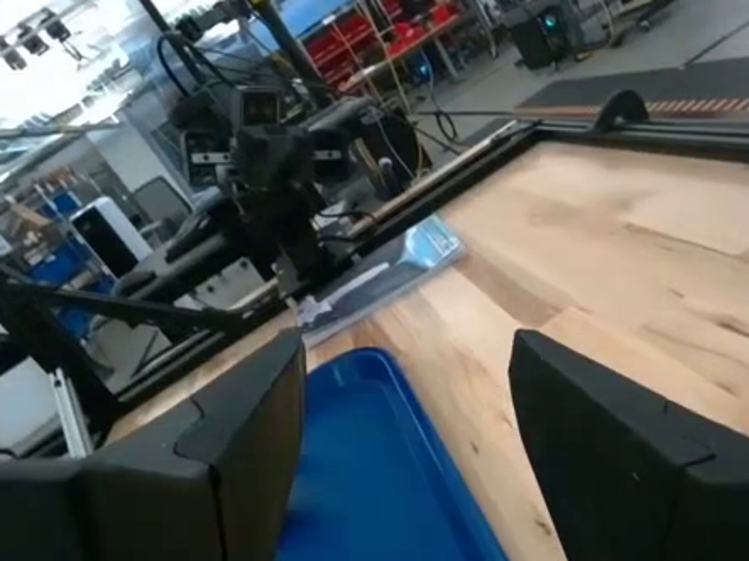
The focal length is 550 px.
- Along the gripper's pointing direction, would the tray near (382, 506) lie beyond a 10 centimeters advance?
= yes
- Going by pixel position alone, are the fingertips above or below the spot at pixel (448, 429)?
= above
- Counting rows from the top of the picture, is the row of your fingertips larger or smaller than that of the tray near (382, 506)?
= smaller
